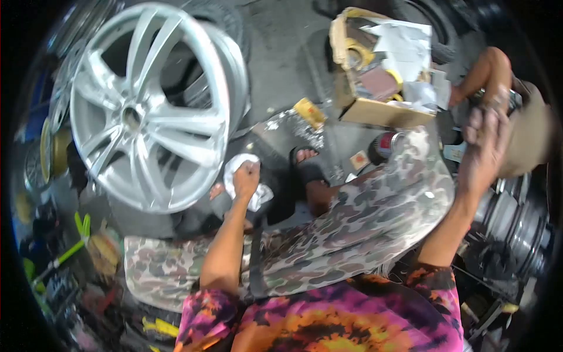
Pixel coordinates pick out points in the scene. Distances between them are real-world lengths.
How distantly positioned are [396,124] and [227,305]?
773 mm

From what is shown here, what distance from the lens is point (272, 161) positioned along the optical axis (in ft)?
2.165

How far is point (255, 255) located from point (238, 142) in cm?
44.0

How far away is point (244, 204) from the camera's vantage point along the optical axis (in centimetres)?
45.5

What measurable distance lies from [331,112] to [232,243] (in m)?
0.562

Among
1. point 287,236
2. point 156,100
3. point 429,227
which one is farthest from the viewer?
point 287,236

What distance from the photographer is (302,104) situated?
0.593 meters

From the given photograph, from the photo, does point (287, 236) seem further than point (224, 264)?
Yes

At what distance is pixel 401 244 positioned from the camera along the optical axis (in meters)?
0.247

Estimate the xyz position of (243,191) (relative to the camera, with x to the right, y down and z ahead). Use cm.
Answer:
(-11.6, 2.3, 48.3)

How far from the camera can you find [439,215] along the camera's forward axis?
202mm

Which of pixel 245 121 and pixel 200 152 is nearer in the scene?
pixel 200 152

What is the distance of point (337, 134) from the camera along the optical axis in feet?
2.163

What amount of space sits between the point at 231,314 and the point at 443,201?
370 mm

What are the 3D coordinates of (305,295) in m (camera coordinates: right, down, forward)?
(0.034, 0.201, 0.275)

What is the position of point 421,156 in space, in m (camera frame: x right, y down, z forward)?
(0.216, -0.043, 0.227)

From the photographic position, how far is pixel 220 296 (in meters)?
0.246

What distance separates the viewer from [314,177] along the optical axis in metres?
0.630

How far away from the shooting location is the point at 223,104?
0.904ft

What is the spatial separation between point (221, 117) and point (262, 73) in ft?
1.342

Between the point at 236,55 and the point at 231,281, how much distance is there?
573 mm

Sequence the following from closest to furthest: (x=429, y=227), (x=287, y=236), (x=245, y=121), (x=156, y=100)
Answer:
1. (x=429, y=227)
2. (x=156, y=100)
3. (x=287, y=236)
4. (x=245, y=121)

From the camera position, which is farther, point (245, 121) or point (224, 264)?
point (245, 121)
